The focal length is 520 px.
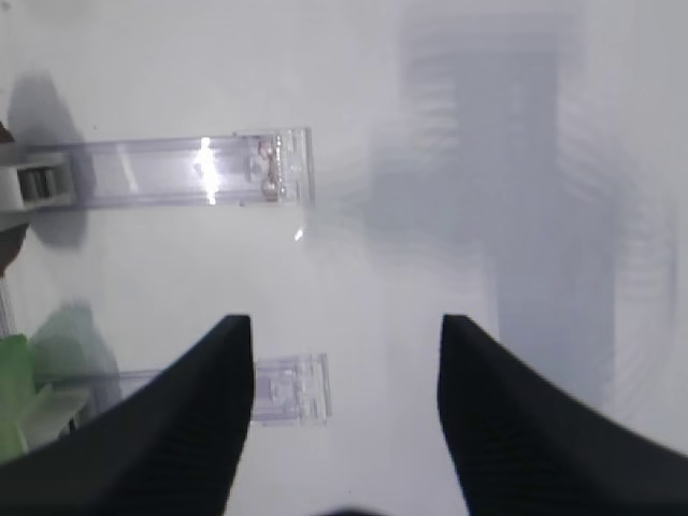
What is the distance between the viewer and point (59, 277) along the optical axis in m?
0.278

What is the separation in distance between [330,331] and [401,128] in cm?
11.4

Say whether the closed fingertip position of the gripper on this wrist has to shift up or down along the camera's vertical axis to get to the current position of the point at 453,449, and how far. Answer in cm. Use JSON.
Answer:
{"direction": "down", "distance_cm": 1.9}

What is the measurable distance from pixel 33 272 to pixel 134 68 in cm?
12.0

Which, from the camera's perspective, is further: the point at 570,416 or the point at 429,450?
the point at 429,450

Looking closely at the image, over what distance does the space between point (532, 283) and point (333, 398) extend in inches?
4.93

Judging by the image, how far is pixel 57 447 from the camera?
6.8 centimetres

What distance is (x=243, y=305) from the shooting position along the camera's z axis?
0.281 m

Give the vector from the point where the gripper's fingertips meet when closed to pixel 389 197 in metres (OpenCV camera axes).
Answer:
(0.022, -0.048, 0.145)

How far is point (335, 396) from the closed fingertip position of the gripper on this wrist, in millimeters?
182

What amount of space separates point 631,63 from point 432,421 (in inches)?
8.31

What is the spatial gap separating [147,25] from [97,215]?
3.82 inches

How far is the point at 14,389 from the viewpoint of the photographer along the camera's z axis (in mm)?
243

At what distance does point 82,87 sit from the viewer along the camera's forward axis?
10.06 inches

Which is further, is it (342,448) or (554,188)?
(342,448)

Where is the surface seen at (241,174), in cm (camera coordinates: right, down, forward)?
(-5.3, -3.3, 26.5)

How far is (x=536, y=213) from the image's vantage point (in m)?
0.270

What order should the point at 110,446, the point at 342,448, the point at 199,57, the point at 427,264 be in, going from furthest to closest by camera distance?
1. the point at 342,448
2. the point at 427,264
3. the point at 199,57
4. the point at 110,446

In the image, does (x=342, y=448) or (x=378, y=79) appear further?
(x=342, y=448)

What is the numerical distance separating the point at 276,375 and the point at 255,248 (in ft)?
0.239

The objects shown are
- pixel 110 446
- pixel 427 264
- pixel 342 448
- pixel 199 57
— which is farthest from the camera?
pixel 342 448

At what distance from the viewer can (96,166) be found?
264 mm

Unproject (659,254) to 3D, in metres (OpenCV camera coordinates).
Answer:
(0.162, 0.007, 0.275)

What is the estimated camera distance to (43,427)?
25.3 cm

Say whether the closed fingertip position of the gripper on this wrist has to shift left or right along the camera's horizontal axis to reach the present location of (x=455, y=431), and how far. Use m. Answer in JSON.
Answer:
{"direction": "right", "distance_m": 0.023}

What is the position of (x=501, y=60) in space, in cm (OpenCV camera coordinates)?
(7.4, -8.6, 25.3)

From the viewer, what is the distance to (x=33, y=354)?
287 mm
